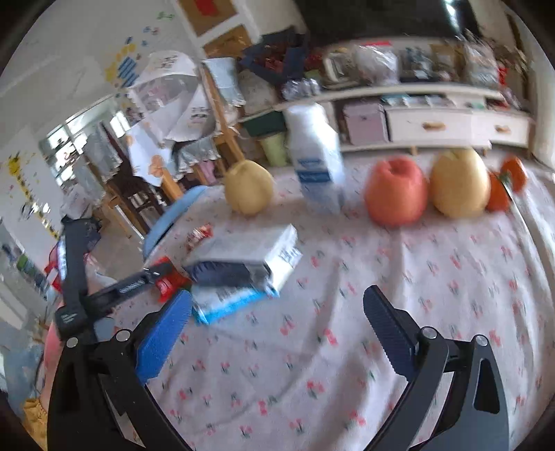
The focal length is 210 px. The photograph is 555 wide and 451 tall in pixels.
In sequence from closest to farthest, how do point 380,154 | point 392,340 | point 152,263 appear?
point 392,340 → point 152,263 → point 380,154

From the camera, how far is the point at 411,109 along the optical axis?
84.4 centimetres

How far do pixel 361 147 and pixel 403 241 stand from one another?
3.544 feet

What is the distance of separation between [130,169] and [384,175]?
141.3 centimetres

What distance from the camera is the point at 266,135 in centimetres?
137.0

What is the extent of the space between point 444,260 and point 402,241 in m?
0.052

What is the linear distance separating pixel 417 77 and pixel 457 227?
3.751 ft

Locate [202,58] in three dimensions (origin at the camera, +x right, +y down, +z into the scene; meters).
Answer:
(-0.610, -1.358, 1.197)

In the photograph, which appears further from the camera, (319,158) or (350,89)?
(350,89)

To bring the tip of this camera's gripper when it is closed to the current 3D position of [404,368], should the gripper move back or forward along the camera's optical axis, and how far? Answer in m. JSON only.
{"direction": "back", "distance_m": 0.072}

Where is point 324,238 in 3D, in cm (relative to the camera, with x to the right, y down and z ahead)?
(5.2, 0.9, 24.3)

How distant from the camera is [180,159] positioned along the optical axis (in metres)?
1.343

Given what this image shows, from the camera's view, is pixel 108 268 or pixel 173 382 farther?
pixel 108 268

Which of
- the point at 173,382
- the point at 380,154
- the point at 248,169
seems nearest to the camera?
the point at 173,382

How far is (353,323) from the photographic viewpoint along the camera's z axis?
0.160 m

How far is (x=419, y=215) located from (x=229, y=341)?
233 mm

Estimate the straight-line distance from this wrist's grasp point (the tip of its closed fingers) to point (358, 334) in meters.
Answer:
0.082

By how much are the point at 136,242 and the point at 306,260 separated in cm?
187.0

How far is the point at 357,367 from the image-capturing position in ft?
0.427

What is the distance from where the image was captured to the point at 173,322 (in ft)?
0.274

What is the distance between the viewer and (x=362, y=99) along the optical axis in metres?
0.978

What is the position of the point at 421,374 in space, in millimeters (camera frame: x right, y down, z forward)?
(44, 44, 43)

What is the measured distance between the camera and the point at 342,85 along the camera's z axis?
94.0cm

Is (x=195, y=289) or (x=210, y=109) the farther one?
(x=210, y=109)

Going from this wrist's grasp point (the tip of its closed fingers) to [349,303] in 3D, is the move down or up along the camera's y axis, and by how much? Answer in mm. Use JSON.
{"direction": "down", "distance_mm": 29}

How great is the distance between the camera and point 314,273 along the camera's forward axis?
0.695 feet

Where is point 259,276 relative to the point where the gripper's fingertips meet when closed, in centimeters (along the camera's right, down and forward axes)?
(-1.6, 0.0, 3.7)
